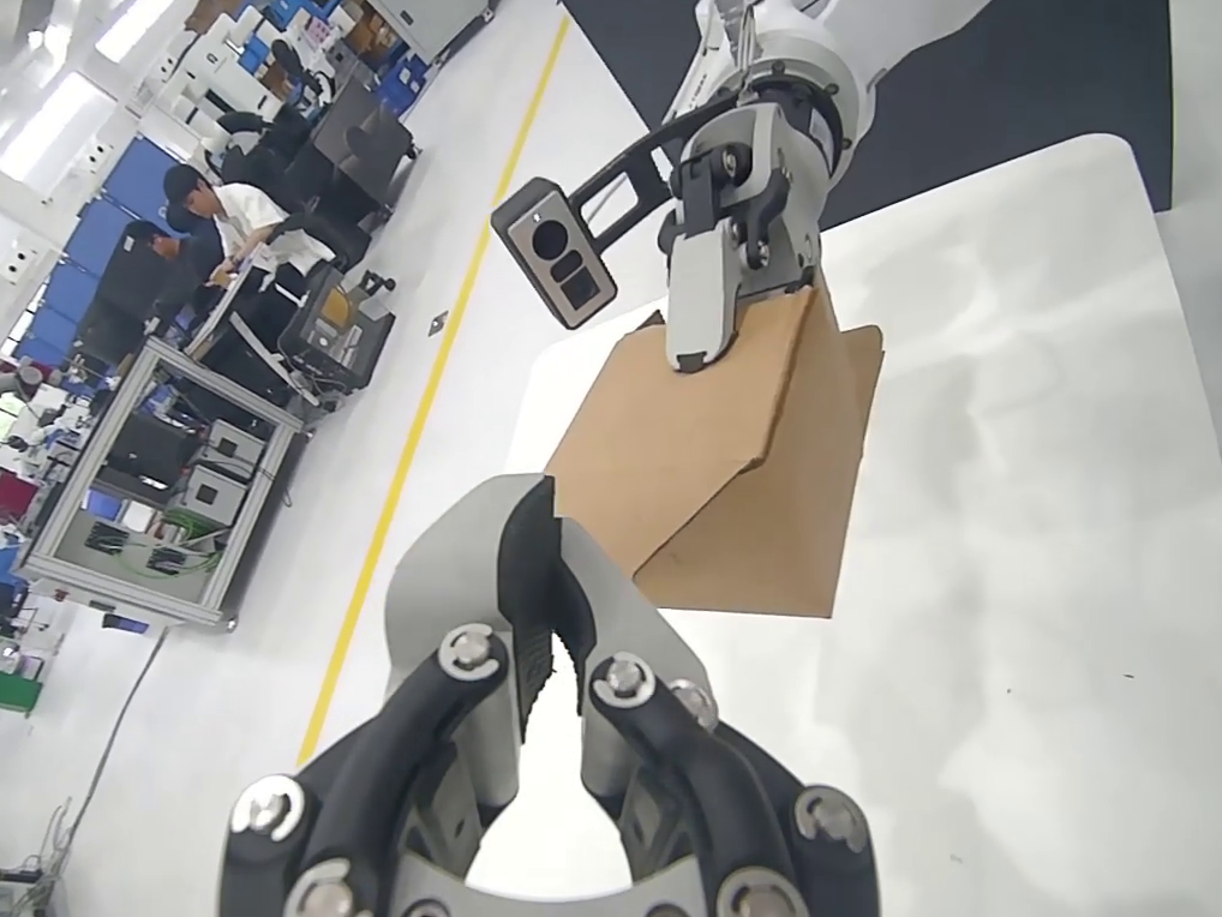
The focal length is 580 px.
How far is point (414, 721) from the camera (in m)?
0.079
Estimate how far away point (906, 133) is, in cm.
93.9
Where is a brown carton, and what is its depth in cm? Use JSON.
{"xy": [717, 480], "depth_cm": 15.7}
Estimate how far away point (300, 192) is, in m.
3.462
